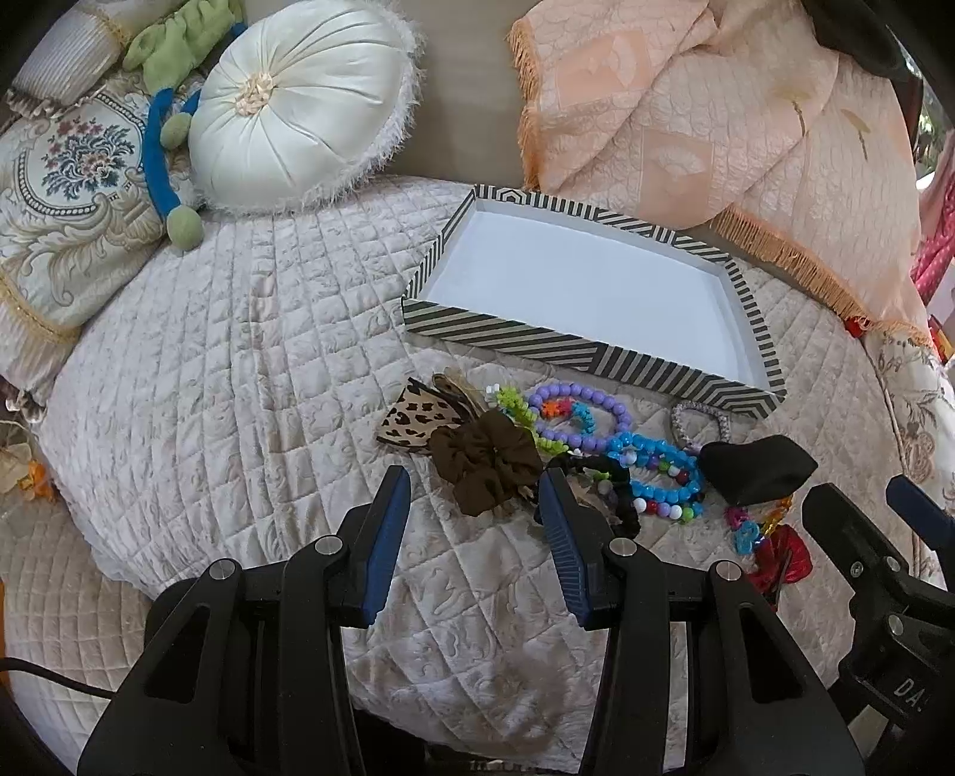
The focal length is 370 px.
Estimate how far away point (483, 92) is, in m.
0.404
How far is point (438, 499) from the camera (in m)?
0.210
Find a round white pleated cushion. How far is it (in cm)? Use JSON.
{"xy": [306, 101], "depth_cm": 31.9}
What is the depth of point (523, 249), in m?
0.361
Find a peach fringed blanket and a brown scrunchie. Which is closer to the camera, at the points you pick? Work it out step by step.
Peach fringed blanket: at (678, 114), depth ≈ 32.2 cm
Brown scrunchie: at (489, 456), depth ≈ 18.7 cm
Comparison: 18.7 < 32.2
Answer: brown scrunchie
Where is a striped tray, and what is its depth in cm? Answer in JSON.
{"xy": [472, 327], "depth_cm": 26.2}
